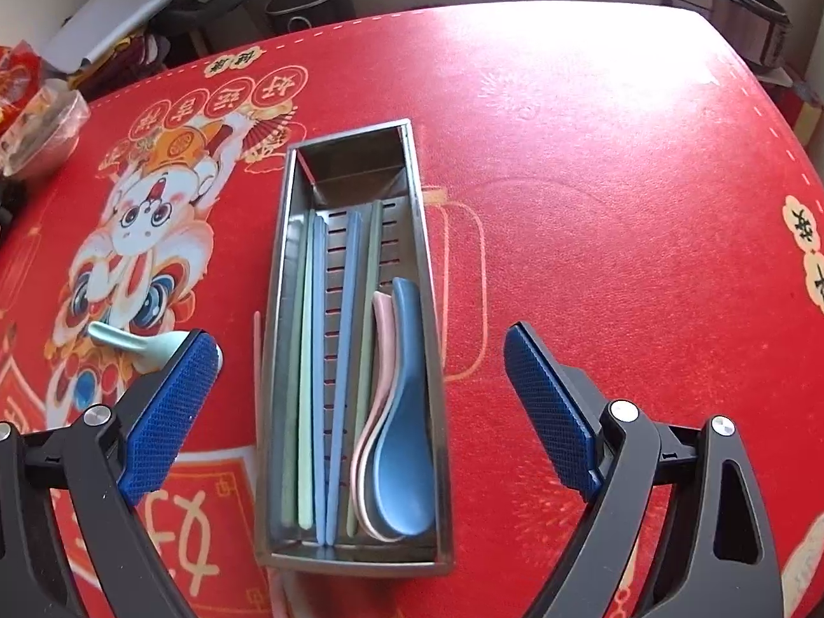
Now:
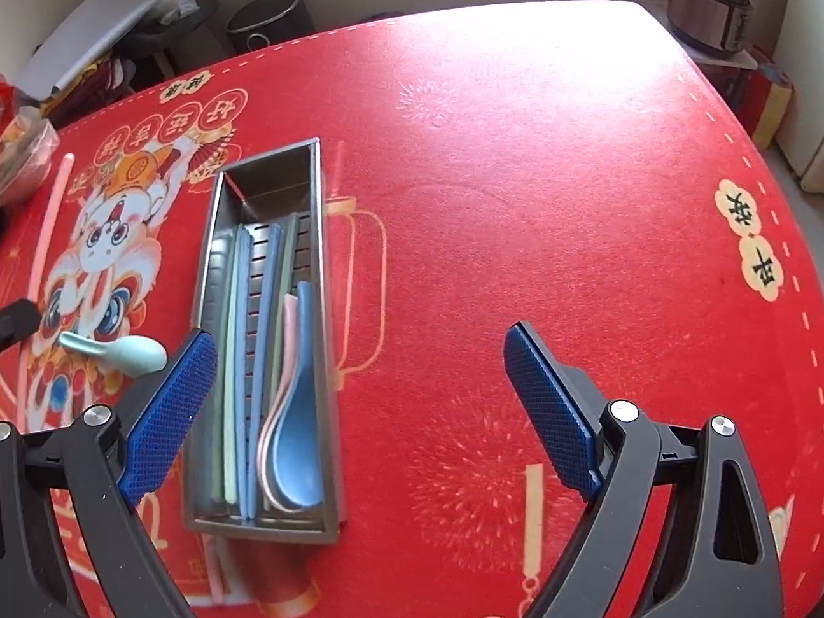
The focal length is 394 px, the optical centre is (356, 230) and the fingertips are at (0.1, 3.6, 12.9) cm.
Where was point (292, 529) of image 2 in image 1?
[395, 562]
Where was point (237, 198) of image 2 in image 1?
[308, 180]
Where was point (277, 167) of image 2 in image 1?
[358, 148]
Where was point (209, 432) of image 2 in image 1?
[280, 448]
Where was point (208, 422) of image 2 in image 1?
[279, 436]
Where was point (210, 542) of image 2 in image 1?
[275, 572]
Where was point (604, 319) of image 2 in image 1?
[697, 327]
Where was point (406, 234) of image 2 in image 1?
[504, 230]
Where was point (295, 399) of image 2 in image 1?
[399, 412]
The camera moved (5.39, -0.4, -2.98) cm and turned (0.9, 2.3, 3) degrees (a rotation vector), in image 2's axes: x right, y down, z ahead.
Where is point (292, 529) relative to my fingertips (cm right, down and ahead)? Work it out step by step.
In image 1: (395, 562)
Lens distortion: too large to triangulate
Estimated depth ≈ 15.9 cm
Right of the camera ≈ -3.3 cm
Down from the camera ≈ 15.6 cm
From the fingertips = (right, down, depth) − fingertips = (-3.3, 15.6, 15.9) − (0.1, 3.6, 12.9) = (-3.4, 12.0, 3.0) cm
If I closed now, would that point be between the fingertips? no
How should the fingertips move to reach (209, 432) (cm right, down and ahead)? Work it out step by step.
In image 1: (280, 448)
Lens distortion: too large to triangulate
Estimated depth ≈ 21.6 cm
Right of the camera ≈ -9.4 cm
Down from the camera ≈ 13.0 cm
From the fingertips = (right, down, depth) − fingertips = (-9.4, 13.0, 21.6) − (0.1, 3.6, 12.9) = (-9.5, 9.4, 8.7) cm
If I closed now, would that point be between the fingertips? no
